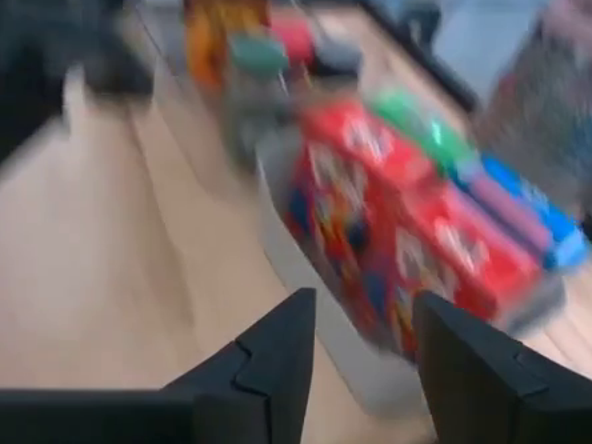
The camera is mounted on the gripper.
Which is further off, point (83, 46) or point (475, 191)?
Point (475, 191)

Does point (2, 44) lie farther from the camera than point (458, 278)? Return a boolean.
False

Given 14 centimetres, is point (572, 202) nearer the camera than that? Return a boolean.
False

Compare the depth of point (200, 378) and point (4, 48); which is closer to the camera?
Point (200, 378)

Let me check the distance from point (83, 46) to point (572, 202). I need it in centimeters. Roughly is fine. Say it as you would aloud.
Thirty-three centimetres

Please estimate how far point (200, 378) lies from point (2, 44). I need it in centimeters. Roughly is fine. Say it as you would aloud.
Fifteen centimetres

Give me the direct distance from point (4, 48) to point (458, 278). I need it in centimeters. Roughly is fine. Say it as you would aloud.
Twenty centimetres

